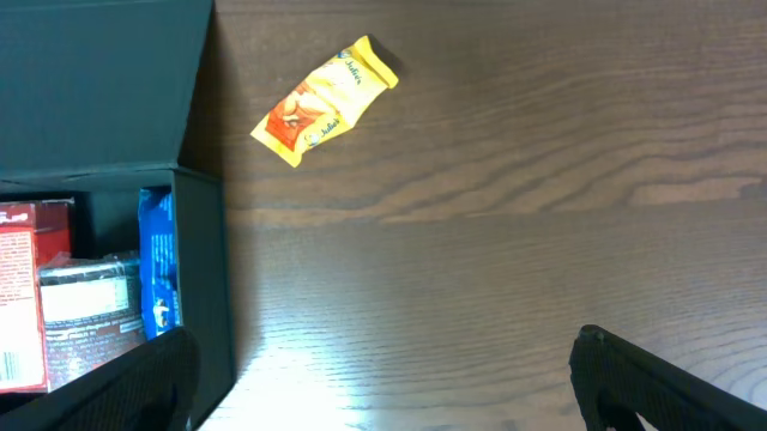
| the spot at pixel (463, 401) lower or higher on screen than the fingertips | Lower. |
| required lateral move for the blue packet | Left. |
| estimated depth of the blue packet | 0.29 metres. |
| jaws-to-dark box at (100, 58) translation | Left: 0.23 metres, up: 0.06 metres, forward: 0.26 metres. |
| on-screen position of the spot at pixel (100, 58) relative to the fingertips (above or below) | Above. |
